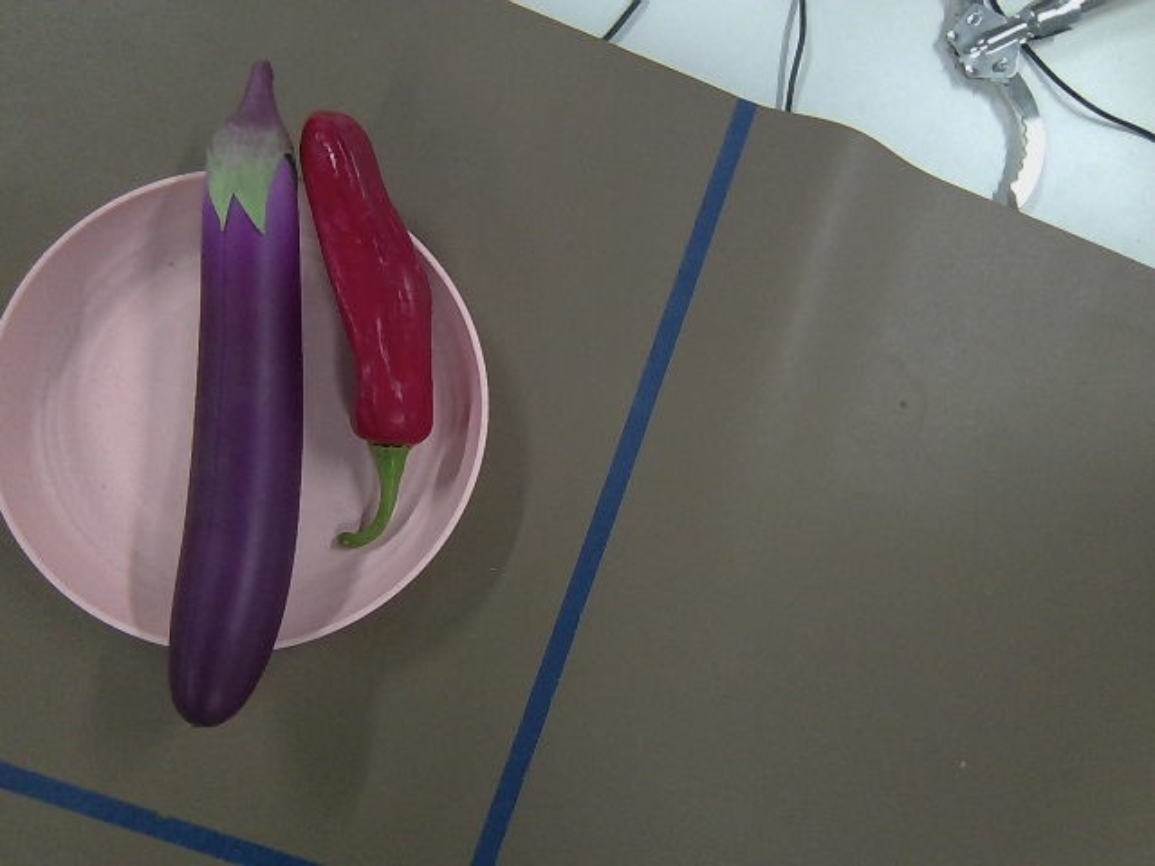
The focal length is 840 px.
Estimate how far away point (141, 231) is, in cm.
35.6
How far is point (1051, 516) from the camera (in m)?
0.410
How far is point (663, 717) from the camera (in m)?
0.380
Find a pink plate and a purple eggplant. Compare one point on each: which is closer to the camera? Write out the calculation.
Pink plate: at (98, 325), depth ≈ 36.0 cm
Purple eggplant: at (242, 513), depth ≈ 31.3 cm
Comparison: 31.3 < 36.0
Answer: purple eggplant
